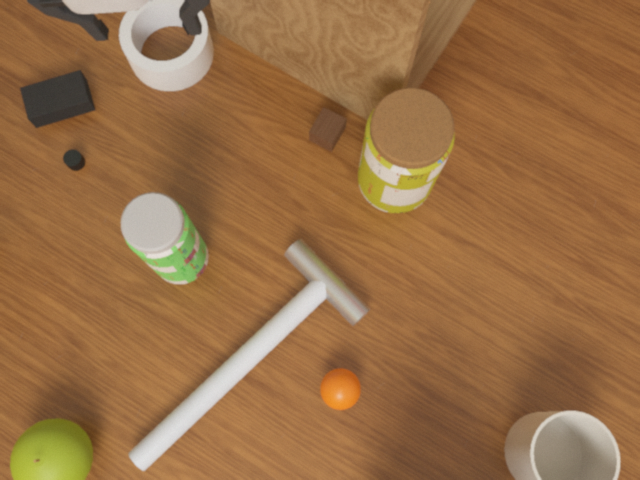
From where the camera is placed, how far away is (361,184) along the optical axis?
0.78m

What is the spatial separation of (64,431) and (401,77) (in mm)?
486

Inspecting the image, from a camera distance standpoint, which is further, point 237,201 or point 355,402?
point 237,201

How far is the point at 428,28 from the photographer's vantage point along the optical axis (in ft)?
2.77

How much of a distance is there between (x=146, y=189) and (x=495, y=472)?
500 millimetres

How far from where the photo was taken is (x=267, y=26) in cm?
76.7

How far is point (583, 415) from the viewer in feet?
2.16

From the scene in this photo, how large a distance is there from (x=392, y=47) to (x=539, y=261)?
0.31 metres

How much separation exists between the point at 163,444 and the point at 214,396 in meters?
0.07

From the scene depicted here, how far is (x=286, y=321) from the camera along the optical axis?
29.26 inches

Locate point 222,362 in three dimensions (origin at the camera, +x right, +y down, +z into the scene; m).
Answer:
(-0.107, 0.134, 0.757)

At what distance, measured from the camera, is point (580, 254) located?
791mm

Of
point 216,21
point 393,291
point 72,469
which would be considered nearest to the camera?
point 72,469

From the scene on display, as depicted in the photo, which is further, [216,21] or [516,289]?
[216,21]

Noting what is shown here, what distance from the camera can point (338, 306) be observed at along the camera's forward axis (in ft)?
2.47

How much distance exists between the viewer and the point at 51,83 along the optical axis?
81.0 cm

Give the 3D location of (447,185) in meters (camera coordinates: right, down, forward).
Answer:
(0.150, -0.064, 0.811)
